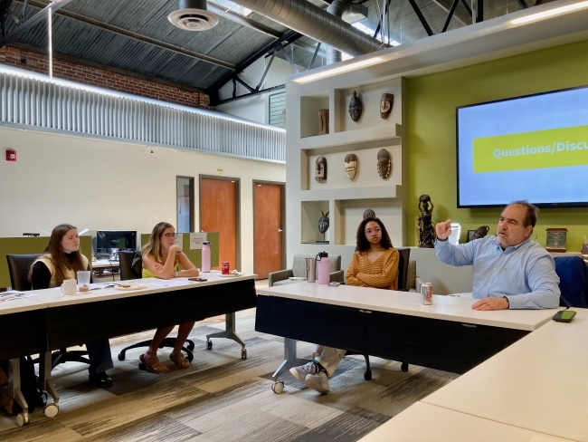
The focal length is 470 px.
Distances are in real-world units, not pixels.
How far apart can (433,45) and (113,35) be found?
201 inches

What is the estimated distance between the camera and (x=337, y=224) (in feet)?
18.5

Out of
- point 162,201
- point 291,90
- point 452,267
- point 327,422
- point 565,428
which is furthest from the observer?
point 162,201

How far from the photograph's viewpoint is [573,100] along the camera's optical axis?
4016 mm

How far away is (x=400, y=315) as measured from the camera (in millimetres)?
2365

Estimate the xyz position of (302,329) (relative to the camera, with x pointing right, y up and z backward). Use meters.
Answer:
(0.05, -0.65, -2.81)

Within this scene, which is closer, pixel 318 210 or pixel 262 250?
pixel 318 210

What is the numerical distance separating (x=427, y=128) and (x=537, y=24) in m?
1.39

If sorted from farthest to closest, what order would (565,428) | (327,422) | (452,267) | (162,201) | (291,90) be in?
(162,201)
(291,90)
(452,267)
(327,422)
(565,428)

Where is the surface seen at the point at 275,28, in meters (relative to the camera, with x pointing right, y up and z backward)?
(-0.32, 3.28, -7.98)

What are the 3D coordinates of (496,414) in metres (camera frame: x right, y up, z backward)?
(0.49, -0.47, -1.13)

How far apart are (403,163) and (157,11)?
14.7ft

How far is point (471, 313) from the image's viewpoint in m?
2.16

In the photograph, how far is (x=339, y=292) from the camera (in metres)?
2.92

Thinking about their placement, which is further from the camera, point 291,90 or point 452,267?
point 291,90

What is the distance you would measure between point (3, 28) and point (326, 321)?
6.29 m

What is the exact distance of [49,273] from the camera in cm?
324

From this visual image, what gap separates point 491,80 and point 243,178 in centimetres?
496

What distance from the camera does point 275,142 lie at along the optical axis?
8.90 meters

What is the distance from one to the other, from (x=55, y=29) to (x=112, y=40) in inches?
32.8

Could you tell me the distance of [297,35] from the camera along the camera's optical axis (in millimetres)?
8219

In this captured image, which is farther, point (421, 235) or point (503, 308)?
point (421, 235)

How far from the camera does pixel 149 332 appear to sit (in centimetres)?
489
